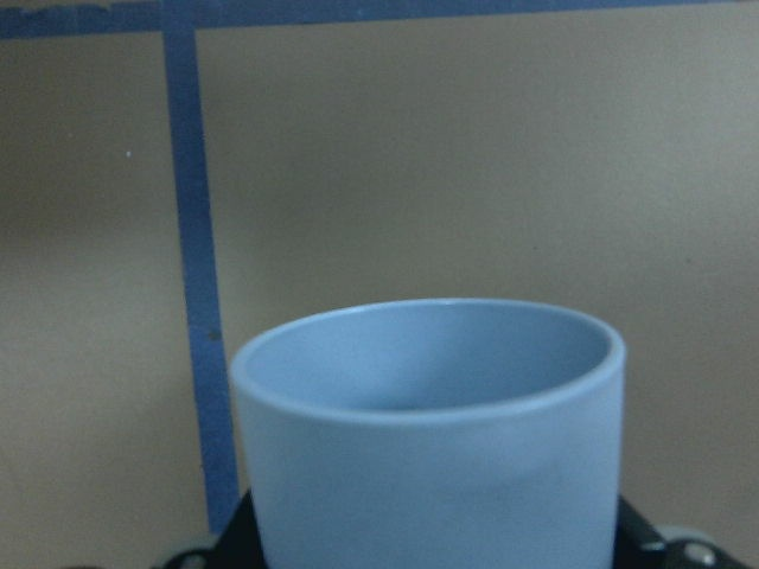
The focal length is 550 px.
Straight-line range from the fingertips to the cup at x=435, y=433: 69 mm.
